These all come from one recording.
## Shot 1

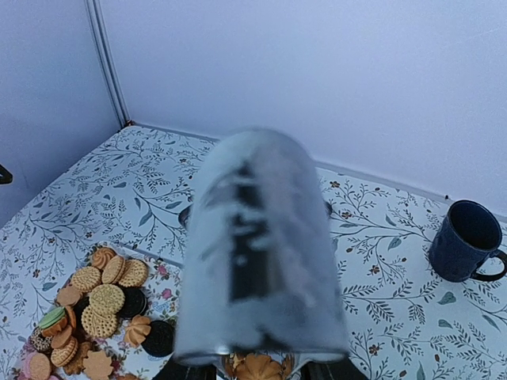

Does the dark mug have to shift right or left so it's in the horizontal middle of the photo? left
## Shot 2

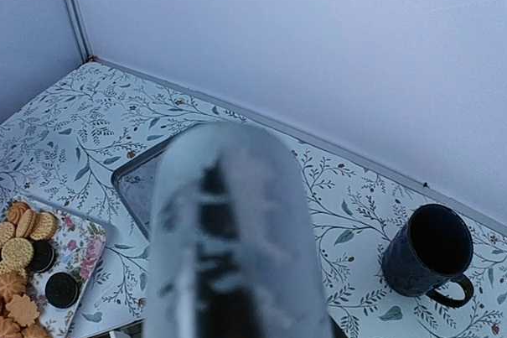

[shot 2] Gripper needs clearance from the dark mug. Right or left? left
